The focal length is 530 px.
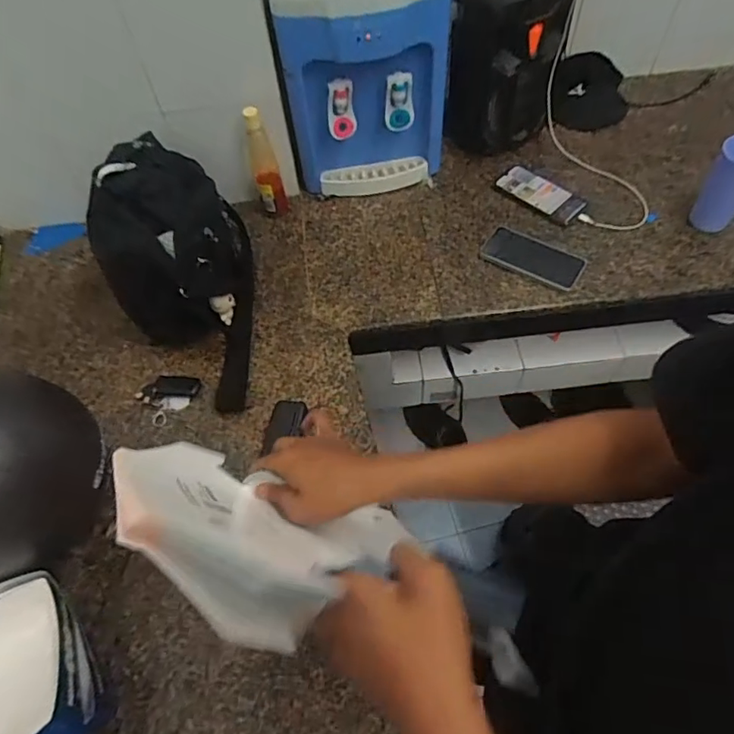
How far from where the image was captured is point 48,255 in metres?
0.993

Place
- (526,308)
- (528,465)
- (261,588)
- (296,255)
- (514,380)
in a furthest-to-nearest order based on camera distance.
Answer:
(514,380) → (296,255) → (526,308) → (528,465) → (261,588)

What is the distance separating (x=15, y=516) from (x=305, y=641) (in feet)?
1.560

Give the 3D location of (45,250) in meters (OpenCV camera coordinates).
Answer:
(-0.607, -0.220, 0.999)

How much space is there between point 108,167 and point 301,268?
33.0cm

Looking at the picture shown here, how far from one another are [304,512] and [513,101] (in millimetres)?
872

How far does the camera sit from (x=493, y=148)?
1039 mm

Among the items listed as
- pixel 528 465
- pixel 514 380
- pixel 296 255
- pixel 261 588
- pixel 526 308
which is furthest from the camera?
pixel 514 380

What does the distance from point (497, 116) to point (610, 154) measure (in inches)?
9.41

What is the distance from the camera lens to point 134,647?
2.050 feet

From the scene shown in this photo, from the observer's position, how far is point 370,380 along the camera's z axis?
101.4cm

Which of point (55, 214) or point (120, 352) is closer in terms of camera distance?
point (120, 352)

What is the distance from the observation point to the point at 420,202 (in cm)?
100.5

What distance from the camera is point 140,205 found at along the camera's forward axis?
2.476 feet

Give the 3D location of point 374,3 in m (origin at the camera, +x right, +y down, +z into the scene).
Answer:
(0.010, -0.507, 0.741)

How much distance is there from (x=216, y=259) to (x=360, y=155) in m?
0.349

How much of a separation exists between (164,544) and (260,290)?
25.66 inches

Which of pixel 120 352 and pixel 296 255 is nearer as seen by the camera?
pixel 120 352

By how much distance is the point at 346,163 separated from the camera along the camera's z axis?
0.986 metres

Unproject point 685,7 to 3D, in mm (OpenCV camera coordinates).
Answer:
(618, -697, 1034)

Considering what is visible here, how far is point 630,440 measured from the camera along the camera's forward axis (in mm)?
427

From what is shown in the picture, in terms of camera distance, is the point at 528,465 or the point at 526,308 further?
the point at 526,308

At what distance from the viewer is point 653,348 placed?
100.8 cm
